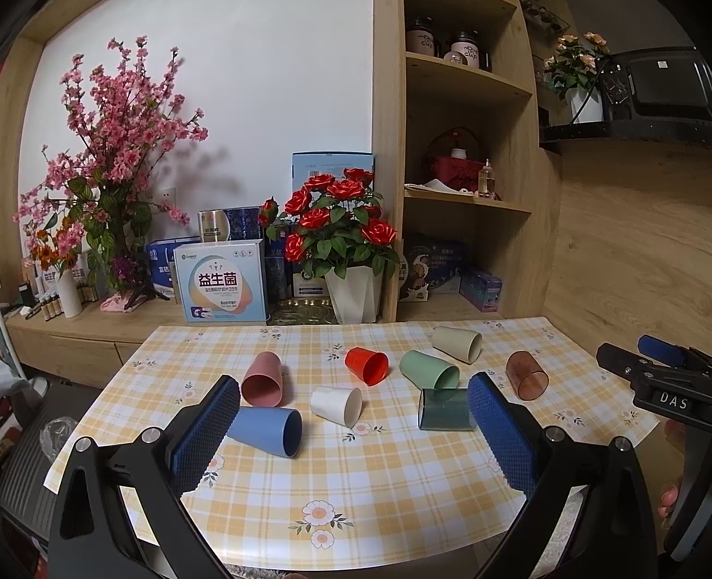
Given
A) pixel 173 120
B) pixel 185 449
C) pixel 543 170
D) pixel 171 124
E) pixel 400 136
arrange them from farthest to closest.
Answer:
pixel 173 120
pixel 171 124
pixel 543 170
pixel 400 136
pixel 185 449

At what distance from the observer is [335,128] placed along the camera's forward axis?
0.875m

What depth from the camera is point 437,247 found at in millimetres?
973

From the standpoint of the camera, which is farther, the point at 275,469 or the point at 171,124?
the point at 171,124

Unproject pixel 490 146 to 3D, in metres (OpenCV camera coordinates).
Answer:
(0.481, -0.510, 0.836)

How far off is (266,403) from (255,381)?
42 millimetres

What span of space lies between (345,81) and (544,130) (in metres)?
0.685

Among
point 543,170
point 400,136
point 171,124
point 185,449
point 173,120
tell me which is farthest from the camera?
point 173,120

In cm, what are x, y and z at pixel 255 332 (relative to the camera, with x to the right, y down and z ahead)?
(-25.3, 10.8, 67.2)

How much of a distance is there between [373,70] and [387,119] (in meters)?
0.326

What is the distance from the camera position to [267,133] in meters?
0.854

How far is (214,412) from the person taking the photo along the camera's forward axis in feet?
0.275

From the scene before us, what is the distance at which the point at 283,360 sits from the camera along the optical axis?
1.871 feet

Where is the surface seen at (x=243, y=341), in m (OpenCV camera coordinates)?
(-0.267, 0.124, 0.630)

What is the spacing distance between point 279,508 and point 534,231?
0.875 meters

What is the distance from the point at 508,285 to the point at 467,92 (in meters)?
0.636

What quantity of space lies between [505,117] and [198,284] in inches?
43.16

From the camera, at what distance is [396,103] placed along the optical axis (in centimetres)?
57.1

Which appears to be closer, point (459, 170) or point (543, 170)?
point (543, 170)

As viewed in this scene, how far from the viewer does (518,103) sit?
0.626m

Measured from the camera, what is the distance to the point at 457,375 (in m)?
0.468

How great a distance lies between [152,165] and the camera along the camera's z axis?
814 mm

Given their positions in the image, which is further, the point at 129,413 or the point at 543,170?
the point at 543,170
